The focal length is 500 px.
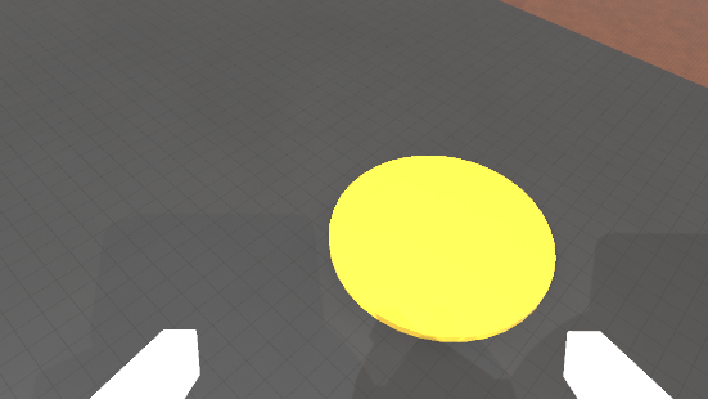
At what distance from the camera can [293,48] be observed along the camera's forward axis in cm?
34.0

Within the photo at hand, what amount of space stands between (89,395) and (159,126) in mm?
150

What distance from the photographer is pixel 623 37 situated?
212.4cm

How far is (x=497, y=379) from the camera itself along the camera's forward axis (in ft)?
0.62

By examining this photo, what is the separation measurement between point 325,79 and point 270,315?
0.17 metres

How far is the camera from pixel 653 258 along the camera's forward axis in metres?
0.23

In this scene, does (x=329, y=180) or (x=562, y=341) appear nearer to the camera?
(x=562, y=341)

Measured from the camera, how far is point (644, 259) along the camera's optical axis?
22.7 cm

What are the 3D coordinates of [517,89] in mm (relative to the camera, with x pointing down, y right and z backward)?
(-70, 104, -314)

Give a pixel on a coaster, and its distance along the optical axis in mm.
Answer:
[441,249], 225 mm

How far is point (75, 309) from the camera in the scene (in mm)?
209

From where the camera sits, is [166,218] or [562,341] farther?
[166,218]

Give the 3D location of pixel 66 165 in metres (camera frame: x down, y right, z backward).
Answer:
(-0.017, -0.148, -0.264)

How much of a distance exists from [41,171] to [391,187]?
0.582ft

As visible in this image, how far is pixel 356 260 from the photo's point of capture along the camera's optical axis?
0.22 metres

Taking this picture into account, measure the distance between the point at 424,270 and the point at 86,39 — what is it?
281 mm

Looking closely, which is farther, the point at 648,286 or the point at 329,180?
the point at 329,180

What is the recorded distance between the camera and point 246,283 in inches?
8.56
